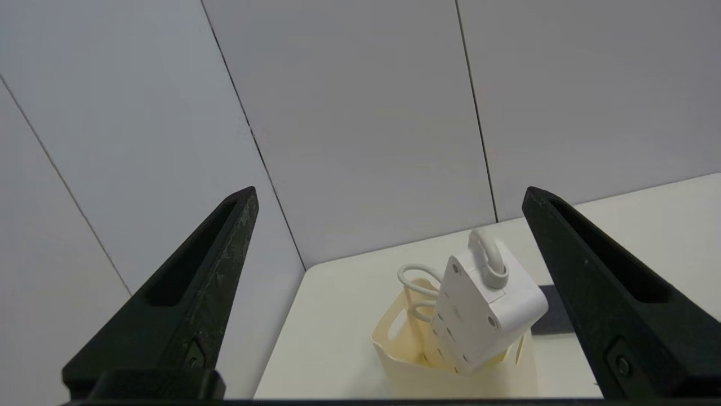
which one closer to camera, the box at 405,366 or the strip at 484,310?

It's the strip.

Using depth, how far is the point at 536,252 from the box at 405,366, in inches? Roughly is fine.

I get 14in.

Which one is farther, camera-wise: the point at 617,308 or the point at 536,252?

The point at 536,252 sits farther back.

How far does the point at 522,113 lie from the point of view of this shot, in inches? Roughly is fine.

It's roughly 25in from the lens.

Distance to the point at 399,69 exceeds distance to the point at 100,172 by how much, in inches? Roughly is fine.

Close to 11in.

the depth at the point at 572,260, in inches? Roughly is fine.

About 4in.

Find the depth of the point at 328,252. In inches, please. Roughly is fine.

30in or so.

